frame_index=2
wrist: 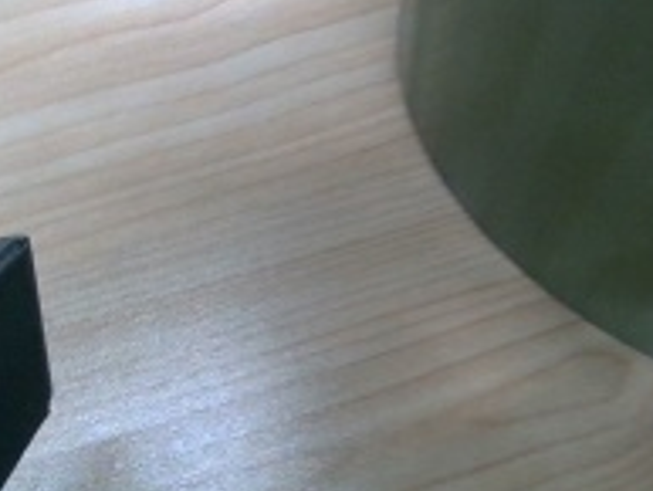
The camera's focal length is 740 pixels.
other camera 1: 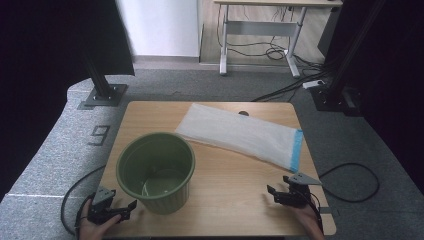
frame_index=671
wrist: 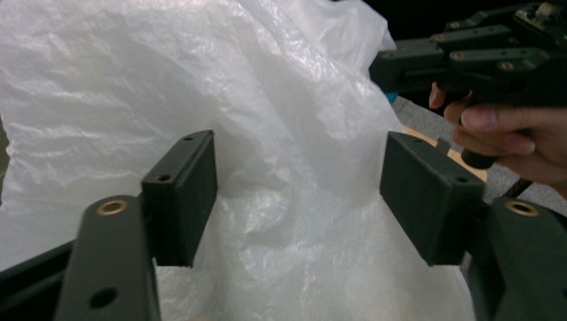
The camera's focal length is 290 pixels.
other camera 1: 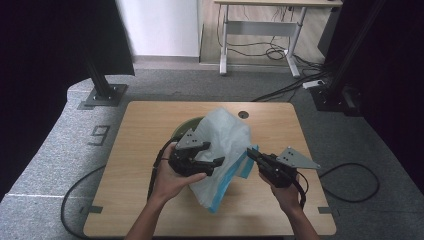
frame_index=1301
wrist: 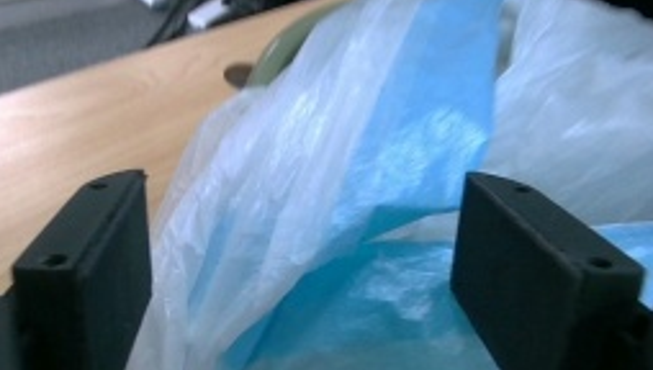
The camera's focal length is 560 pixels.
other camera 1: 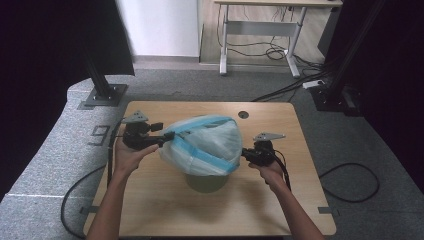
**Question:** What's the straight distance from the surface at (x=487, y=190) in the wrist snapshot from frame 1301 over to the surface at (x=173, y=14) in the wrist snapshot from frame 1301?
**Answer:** 1806mm.

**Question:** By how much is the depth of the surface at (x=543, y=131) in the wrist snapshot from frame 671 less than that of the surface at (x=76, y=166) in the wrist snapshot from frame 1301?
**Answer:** 211mm.

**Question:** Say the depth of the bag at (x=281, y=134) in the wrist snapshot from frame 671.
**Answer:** 122mm.

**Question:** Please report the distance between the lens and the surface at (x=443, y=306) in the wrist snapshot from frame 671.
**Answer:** 100mm.

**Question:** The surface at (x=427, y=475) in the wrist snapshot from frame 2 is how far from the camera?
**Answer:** 121mm.

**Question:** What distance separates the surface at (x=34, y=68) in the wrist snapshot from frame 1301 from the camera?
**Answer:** 1443mm.

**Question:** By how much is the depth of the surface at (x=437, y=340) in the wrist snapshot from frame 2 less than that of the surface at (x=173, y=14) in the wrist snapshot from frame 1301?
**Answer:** 1616mm.

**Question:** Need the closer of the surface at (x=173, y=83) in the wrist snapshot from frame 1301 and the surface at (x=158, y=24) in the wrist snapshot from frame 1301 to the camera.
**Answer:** The surface at (x=173, y=83) in the wrist snapshot from frame 1301.

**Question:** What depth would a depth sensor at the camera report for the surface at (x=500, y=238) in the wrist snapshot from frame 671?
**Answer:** 61mm.

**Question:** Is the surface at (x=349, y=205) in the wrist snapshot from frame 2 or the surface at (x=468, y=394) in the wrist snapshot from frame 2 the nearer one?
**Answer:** The surface at (x=468, y=394) in the wrist snapshot from frame 2.

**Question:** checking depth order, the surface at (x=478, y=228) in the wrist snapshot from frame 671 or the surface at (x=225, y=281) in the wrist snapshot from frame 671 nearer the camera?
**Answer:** The surface at (x=478, y=228) in the wrist snapshot from frame 671.

